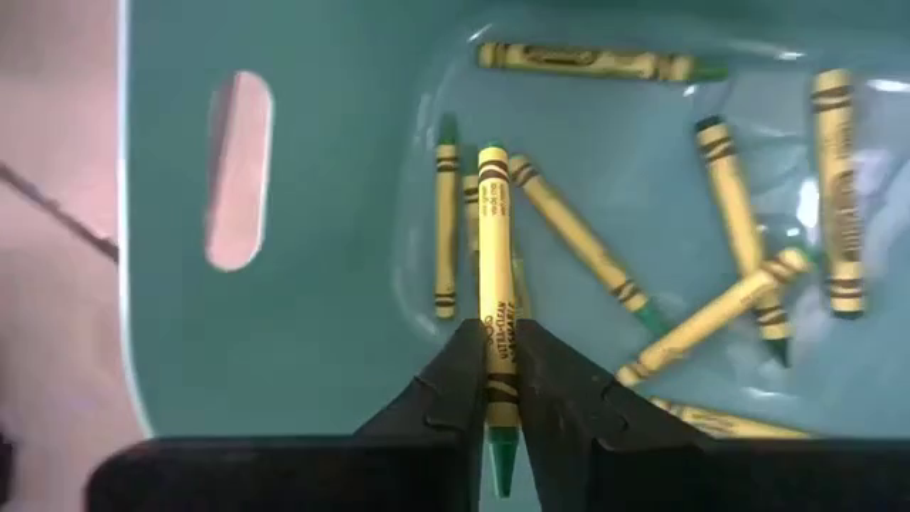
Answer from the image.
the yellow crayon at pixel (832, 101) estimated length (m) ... 0.080
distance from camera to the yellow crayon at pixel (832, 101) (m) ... 0.144
